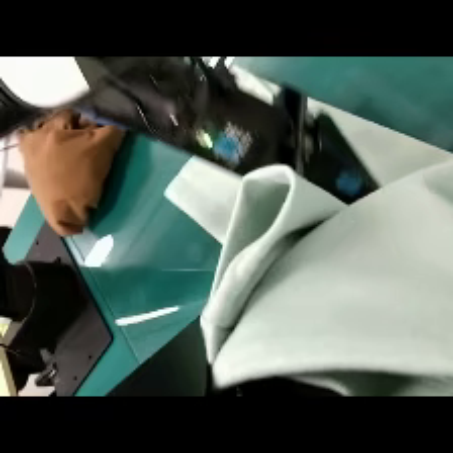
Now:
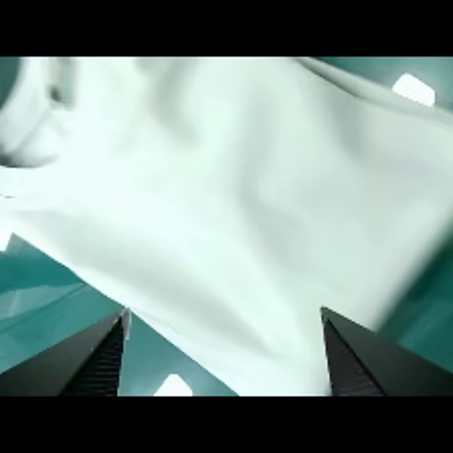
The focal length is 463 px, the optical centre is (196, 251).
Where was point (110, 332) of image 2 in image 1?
on the gripper
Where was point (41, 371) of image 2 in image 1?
on the gripper
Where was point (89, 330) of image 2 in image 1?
on the gripper
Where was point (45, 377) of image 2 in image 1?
on the gripper
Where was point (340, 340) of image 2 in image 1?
on the gripper
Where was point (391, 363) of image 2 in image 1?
on the gripper
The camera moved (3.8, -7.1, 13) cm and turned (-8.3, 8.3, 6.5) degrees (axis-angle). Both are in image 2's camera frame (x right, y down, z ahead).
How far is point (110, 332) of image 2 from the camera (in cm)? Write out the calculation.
In image 1: it moves with the camera, so can't triangulate
Depth by eye ≈ 14.9 cm
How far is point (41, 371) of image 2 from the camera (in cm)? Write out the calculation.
In image 1: it moves with the camera, so can't triangulate
Depth by eye ≈ 11.7 cm
